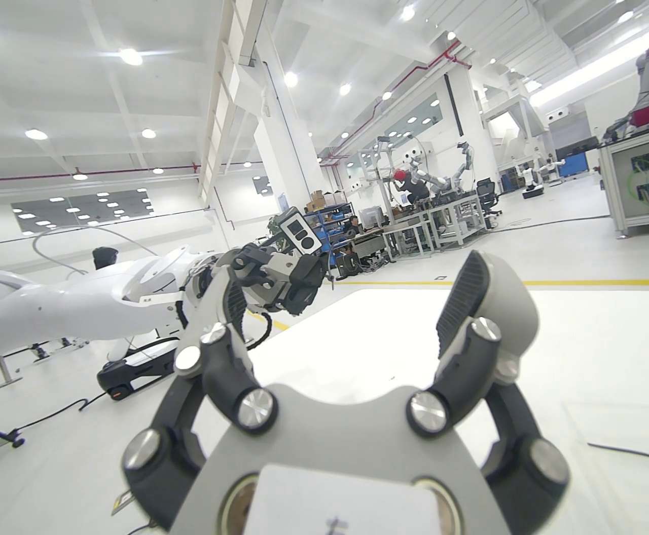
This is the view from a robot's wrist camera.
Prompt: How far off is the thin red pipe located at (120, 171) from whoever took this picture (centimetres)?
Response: 639 cm

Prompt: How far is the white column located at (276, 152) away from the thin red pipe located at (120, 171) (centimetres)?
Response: 499 cm

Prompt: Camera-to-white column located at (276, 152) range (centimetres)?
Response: 507 cm

